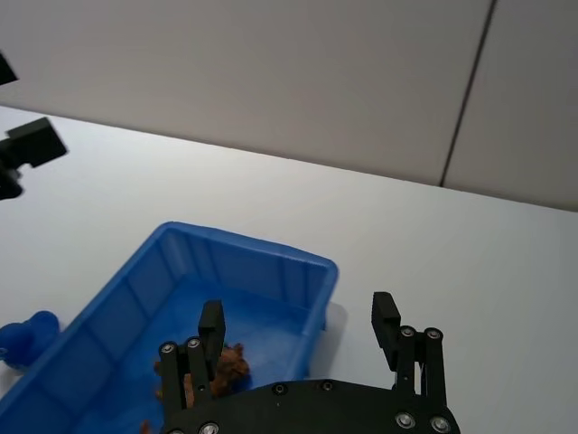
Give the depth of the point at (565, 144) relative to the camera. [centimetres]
40 centimetres
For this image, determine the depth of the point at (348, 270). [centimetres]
38 centimetres
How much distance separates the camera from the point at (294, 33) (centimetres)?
44 centimetres
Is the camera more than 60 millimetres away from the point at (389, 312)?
yes
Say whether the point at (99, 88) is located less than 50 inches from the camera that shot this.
yes
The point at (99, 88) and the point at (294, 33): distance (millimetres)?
395 millimetres
